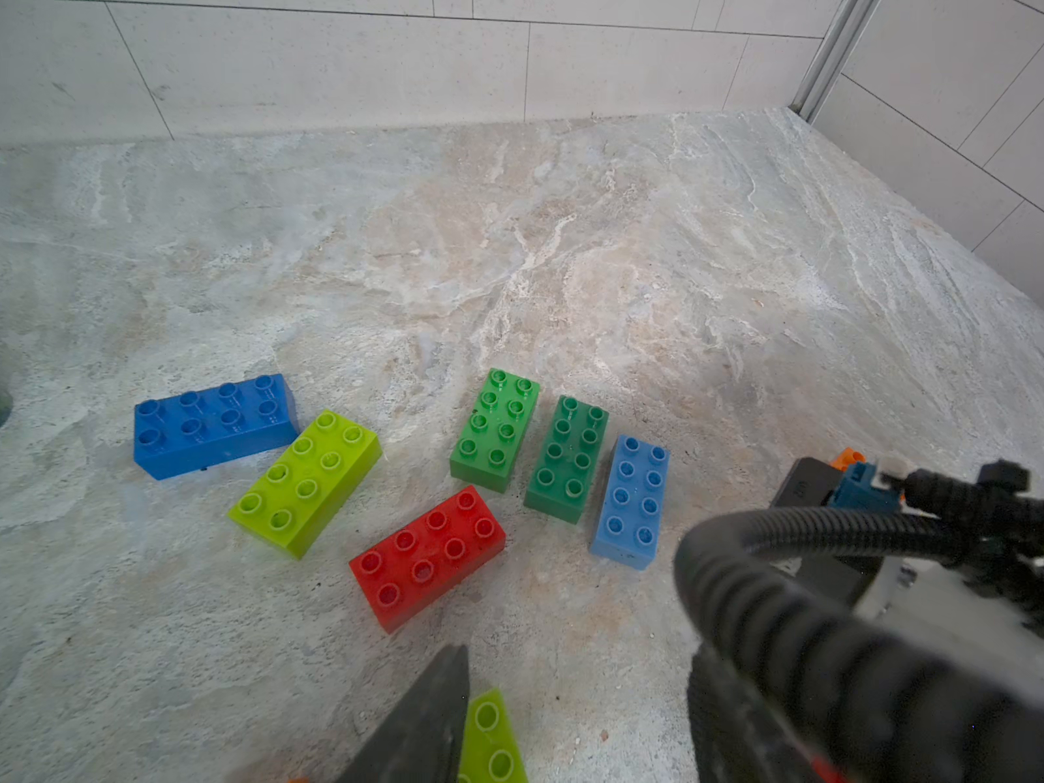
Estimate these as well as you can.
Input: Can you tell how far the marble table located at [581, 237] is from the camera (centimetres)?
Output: Roughly 37.7 centimetres from the viewpoint.
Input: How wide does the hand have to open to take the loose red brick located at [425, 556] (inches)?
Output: Somewhere near 1.3 inches.
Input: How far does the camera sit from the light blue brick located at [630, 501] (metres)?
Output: 0.230 metres.
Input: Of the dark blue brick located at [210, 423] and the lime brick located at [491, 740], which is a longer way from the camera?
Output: The dark blue brick is more distant.
